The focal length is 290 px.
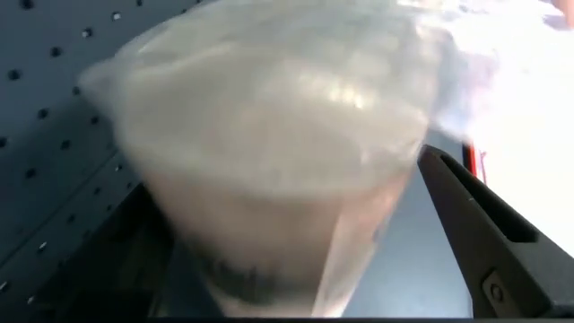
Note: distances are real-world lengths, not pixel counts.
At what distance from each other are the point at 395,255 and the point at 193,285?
0.542 ft

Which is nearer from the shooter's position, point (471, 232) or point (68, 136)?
point (471, 232)

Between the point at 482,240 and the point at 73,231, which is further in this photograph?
the point at 73,231

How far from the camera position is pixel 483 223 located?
8.3 centimetres

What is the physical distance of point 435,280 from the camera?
9.01 inches

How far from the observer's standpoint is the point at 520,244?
7.6 centimetres

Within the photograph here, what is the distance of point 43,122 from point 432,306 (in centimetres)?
28.6

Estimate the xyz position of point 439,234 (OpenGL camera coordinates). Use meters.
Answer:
(0.133, -0.060, -0.255)

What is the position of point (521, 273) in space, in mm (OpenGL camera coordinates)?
(57, -26, -71)

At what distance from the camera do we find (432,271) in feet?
0.767

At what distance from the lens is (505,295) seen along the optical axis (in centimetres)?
7.6

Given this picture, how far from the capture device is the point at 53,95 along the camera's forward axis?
0.173 meters

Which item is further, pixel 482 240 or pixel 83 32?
pixel 83 32

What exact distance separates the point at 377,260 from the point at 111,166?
226mm

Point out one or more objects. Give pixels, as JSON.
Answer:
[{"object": "pack", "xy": [287, 135]}]

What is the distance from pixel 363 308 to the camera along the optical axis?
0.711 ft

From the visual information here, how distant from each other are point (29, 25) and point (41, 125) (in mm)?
53

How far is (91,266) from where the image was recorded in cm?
7.0
